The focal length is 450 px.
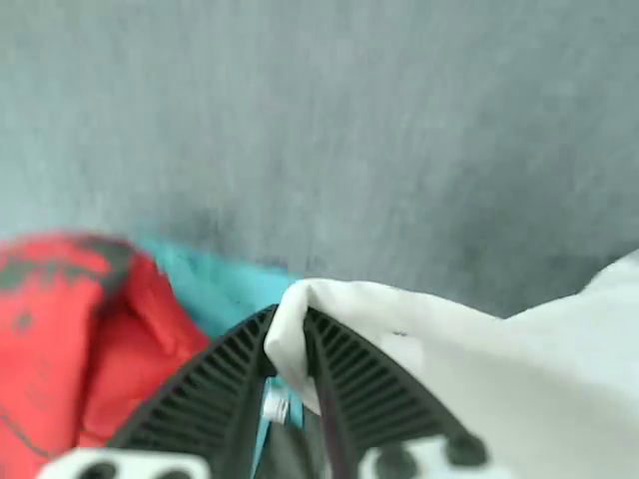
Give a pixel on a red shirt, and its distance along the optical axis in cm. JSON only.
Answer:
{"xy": [70, 339], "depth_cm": 20.1}

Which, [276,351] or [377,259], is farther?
[377,259]

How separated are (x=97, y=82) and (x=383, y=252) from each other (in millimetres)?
270

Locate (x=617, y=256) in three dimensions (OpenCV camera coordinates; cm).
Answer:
(17.9, 1.0, 27.0)

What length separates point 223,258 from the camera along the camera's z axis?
30.9 centimetres

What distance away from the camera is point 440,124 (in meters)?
0.31

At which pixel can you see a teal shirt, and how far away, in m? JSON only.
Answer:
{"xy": [215, 290], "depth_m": 0.282}

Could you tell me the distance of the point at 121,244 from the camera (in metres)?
0.23

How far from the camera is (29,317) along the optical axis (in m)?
0.20

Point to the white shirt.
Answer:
[478, 369]

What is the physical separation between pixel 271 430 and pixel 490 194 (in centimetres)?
19.9

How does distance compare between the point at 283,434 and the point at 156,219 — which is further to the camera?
the point at 156,219

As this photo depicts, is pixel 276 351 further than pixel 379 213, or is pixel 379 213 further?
pixel 379 213

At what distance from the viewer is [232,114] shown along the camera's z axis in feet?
1.11

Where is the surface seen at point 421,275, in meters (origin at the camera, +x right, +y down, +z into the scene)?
(0.066, 0.023, 0.287)

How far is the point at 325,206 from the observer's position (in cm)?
31.0

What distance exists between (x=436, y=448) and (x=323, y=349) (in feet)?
0.13

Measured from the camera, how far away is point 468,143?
0.30 m

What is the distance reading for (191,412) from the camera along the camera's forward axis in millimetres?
88
